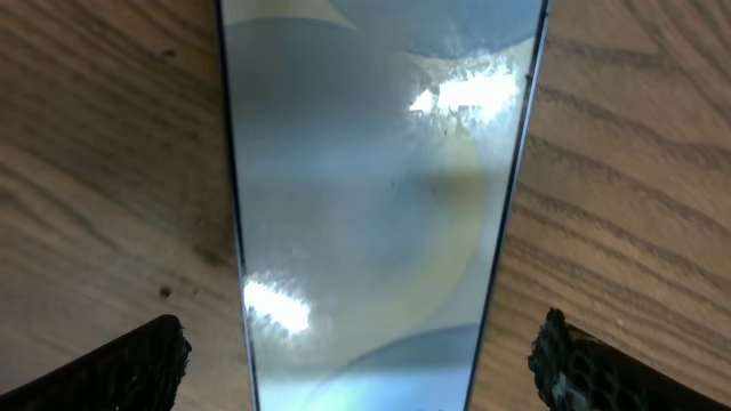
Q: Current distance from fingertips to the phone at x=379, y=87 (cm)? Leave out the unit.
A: 6.3
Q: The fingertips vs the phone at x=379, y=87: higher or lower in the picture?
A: lower
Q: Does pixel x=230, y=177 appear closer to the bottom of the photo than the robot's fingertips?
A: no
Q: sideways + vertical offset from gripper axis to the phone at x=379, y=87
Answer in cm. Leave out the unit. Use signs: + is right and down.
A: 0.4, -5.8
